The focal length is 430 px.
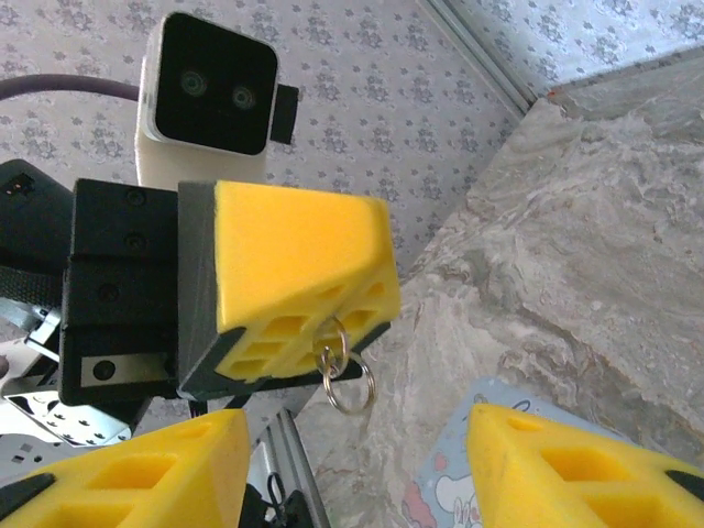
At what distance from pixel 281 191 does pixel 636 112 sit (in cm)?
59.7

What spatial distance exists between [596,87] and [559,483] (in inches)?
28.63

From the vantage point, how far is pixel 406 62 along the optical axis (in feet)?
2.445

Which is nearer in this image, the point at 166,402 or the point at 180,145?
the point at 180,145

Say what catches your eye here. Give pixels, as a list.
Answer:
- dangling key ring (347, 373)

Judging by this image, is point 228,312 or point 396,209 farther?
point 396,209

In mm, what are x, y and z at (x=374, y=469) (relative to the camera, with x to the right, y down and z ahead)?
(25, 240, 500)

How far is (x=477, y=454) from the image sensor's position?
0.087 metres

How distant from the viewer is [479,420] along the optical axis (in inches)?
3.40

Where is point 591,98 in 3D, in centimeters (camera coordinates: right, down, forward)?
(35.0, -24.5, 62.7)

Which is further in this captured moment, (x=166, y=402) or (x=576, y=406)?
(x=166, y=402)

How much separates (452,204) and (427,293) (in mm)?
248

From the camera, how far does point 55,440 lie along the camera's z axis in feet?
0.852

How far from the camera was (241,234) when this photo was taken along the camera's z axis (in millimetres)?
92

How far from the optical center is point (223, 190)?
9.5 centimetres

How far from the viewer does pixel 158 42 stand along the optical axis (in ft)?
0.451

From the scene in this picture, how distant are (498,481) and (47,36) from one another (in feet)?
2.485

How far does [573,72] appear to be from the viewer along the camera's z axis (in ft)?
2.249
